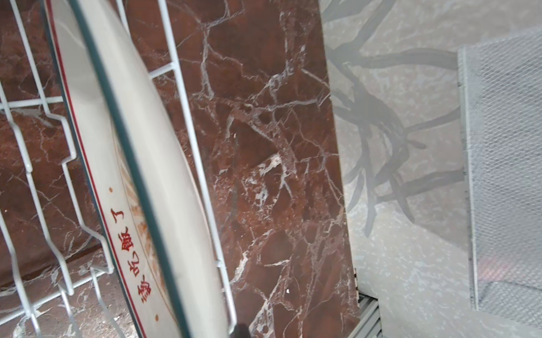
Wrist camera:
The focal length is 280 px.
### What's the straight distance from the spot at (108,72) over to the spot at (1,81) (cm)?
23.1 centimetres

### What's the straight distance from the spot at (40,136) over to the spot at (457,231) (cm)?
63.4 centimetres

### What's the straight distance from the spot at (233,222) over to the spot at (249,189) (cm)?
5.0 centimetres

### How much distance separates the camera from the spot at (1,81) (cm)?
19.7 centimetres

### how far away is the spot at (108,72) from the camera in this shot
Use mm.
59 millimetres

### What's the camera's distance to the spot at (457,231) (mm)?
554 millimetres

